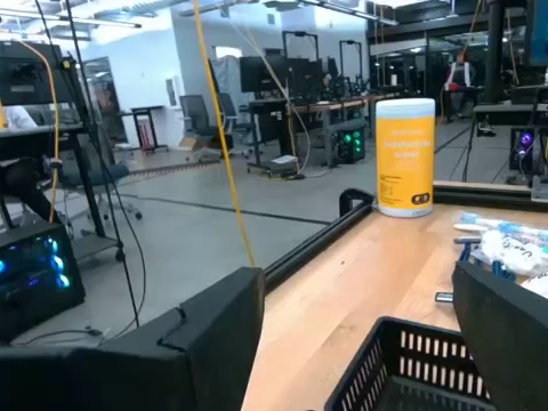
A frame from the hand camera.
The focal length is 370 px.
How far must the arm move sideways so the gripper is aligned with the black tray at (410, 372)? right: 2.5 inches
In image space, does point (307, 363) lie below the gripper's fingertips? yes
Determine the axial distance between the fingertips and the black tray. 5.9 inches
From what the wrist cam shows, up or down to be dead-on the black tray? down
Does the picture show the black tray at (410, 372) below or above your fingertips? below
